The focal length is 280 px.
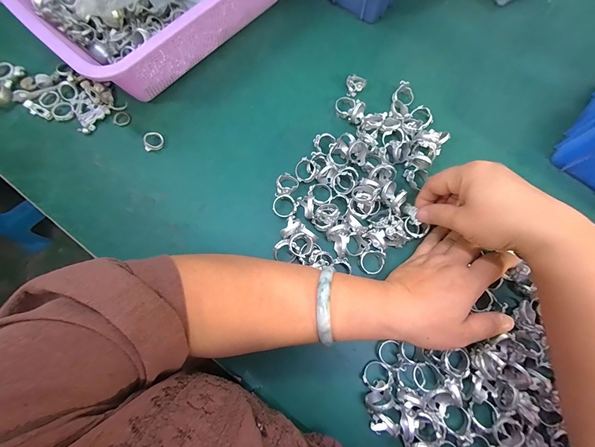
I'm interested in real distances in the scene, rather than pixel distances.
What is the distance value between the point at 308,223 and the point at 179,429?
0.675ft

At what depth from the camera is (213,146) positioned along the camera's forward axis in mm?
336

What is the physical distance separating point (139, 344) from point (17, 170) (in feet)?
0.97

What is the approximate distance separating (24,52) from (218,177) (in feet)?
1.15

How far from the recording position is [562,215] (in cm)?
18.8

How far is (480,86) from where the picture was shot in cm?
35.2

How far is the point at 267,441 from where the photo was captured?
0.19m

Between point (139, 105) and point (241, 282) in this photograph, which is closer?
point (241, 282)

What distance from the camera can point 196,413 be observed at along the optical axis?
0.18 metres

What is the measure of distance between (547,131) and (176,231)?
0.45 meters

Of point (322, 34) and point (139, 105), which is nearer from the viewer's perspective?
point (139, 105)

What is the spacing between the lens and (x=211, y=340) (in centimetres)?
22.0

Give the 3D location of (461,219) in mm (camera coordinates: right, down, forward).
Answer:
(137, -4, 232)

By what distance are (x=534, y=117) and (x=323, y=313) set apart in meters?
0.36

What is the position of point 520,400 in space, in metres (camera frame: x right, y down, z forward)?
(0.197, 0.156, 0.246)

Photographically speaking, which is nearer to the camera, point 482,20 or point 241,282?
point 241,282

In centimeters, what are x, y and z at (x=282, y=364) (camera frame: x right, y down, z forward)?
(-1.4, 13.7, 27.2)

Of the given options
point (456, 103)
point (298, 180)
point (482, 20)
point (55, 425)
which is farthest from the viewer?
point (482, 20)

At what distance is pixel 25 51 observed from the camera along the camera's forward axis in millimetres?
388

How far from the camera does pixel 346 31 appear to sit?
38.4 cm

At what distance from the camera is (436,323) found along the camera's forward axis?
0.748 feet

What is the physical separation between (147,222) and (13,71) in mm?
258

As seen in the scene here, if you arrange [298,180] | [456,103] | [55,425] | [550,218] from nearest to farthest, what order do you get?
[55,425]
[550,218]
[298,180]
[456,103]
